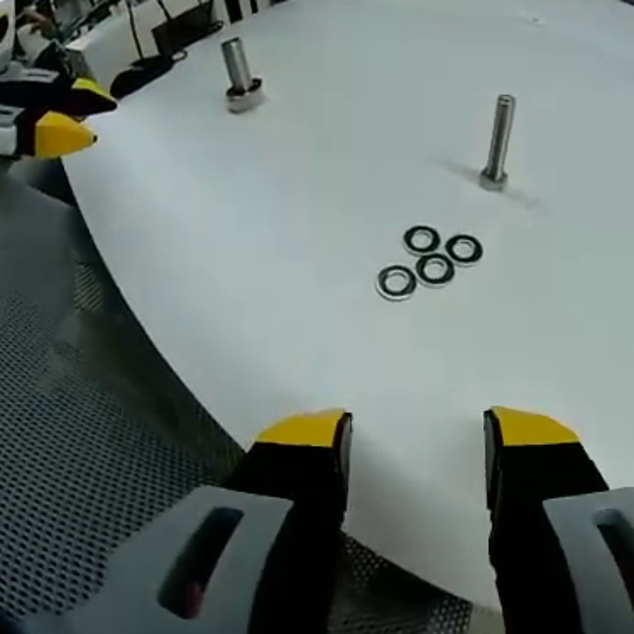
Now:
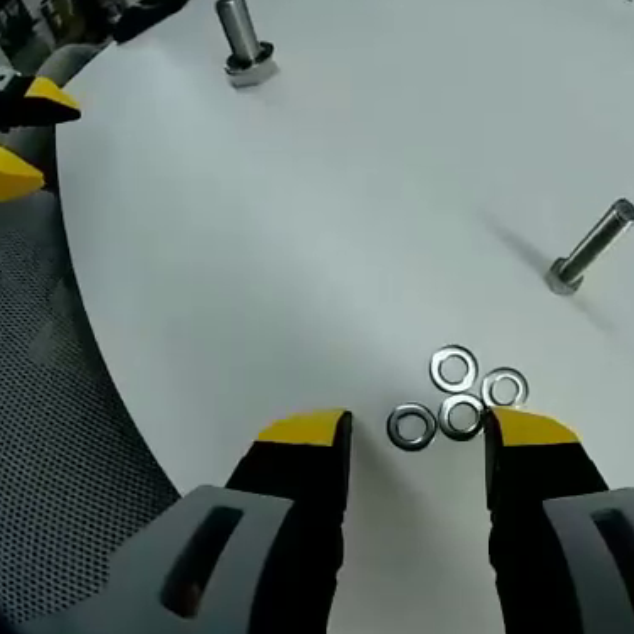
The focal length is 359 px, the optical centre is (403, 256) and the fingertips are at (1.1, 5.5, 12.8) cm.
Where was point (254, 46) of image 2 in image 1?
[247, 79]
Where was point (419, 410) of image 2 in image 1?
[399, 269]
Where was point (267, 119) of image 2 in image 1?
[262, 130]
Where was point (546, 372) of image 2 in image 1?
[492, 236]
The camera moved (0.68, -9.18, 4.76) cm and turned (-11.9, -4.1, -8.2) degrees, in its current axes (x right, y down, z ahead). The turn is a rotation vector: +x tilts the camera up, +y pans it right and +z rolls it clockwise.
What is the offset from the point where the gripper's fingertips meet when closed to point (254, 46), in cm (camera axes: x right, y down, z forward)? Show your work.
In image 1: (247, 79)
Lens distortion: too large to triangulate
Estimated depth ≈ 19.8 cm
Right of the camera ≈ -10.1 cm
Down from the camera ≈ -14.3 cm
Offset = (right, down, depth) − fingertips = (-10.1, -14.3, 19.8) − (1.1, 5.5, 12.8) = (-11.2, -19.8, 7.0) cm
Would closing now pinch that exact spot? no
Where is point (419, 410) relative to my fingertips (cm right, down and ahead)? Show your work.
In image 1: (399, 269)
Lens distortion: small
Corrected for the turn = (399, 269) rotated by (11.9, 4.1, 8.2) degrees = (428, 195)
Disparity in y = 195 − 410 = -215 px
Pixels from centre = 195 − 256 = -61 px
Depth = (focal length × move down − pixels from centre × move ahead) ÷ disparity = (359 × (-9.18) − (-61) × 4.76) ÷ (-215) = (-3295.62 − (-290.36)) ÷ (-215) = -3005.26 ÷ (-215) = 14.0 cm
Right of the camera ≈ 0.7 cm
Down from the camera ≈ 6.5 cm
Offset = (right, down, depth) − fingertips = (0.7, 6.5, 14.0) − (1.1, 5.5, 12.8) = (-0.4, 1.0, 1.2) cm
Would closing now pinch that exact spot? maybe
